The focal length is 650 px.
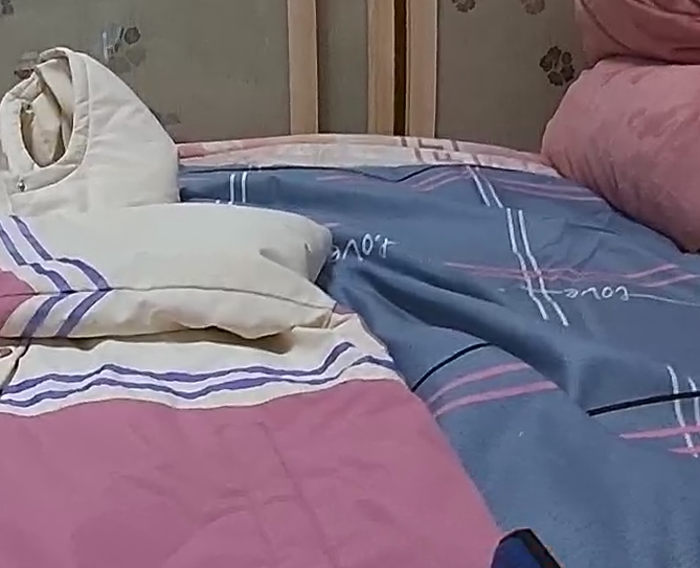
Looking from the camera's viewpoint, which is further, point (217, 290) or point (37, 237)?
point (37, 237)

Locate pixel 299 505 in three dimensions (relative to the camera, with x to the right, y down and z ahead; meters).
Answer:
(-0.018, 0.086, 0.239)

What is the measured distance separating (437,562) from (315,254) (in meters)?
0.315

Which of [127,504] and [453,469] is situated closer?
[127,504]

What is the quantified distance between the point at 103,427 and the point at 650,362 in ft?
1.053

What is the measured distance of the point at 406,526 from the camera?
0.232 meters

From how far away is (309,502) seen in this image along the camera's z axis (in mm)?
242

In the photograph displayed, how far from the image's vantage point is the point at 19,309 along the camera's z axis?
1.201ft

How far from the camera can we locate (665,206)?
0.708m

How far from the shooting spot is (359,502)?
24.3cm

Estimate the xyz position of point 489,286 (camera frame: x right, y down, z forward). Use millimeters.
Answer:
(110, 0, 502)

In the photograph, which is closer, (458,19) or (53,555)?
(53,555)

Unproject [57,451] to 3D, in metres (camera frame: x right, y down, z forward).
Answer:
(-0.130, 0.075, 0.261)

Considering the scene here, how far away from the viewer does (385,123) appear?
1.218 metres

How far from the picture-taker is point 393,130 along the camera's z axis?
122.7 cm

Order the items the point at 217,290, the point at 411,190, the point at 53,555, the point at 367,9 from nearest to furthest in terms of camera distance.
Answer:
the point at 53,555
the point at 217,290
the point at 411,190
the point at 367,9

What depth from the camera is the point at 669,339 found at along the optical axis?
461 mm

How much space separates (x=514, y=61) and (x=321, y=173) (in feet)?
1.911

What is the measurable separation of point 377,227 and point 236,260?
0.261 m

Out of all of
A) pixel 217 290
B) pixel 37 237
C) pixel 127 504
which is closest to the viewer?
pixel 127 504

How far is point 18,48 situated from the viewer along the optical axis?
100.9cm

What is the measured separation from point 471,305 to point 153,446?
0.244m

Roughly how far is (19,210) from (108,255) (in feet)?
0.608
